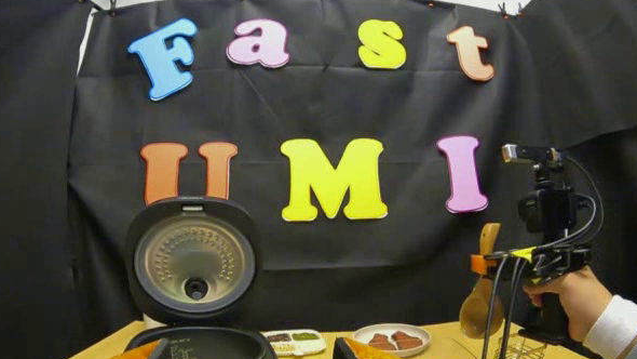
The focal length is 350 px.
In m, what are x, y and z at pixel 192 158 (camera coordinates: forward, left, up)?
(1.090, 0.416, 0.083)

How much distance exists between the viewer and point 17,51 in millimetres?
721

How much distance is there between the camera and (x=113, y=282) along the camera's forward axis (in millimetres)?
940

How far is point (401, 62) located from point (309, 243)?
855 mm

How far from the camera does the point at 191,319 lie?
1.602 ft

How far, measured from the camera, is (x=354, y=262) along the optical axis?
108.5 centimetres

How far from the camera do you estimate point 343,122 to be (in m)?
1.192

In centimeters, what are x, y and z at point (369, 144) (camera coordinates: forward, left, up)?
(118.6, -18.0, 13.8)

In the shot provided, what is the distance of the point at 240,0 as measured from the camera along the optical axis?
1224 millimetres

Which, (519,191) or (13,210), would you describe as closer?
(13,210)

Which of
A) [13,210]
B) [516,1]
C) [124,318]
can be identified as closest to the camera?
[13,210]

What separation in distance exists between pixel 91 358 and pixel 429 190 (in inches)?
45.24

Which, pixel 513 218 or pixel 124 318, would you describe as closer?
pixel 124 318

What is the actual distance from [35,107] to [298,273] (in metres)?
1.074

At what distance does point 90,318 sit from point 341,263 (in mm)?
894

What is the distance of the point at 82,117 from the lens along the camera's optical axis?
1003 millimetres

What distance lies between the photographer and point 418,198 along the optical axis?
1155 mm

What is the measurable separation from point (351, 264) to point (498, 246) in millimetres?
556

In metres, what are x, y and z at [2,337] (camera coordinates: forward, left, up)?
(0.574, 0.900, -0.528)

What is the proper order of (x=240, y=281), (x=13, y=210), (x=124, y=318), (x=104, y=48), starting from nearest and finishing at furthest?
(x=240, y=281) → (x=13, y=210) → (x=124, y=318) → (x=104, y=48)

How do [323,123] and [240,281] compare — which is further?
[323,123]

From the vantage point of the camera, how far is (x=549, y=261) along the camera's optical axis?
1.027 feet

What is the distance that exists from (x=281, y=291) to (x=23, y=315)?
84.4 centimetres
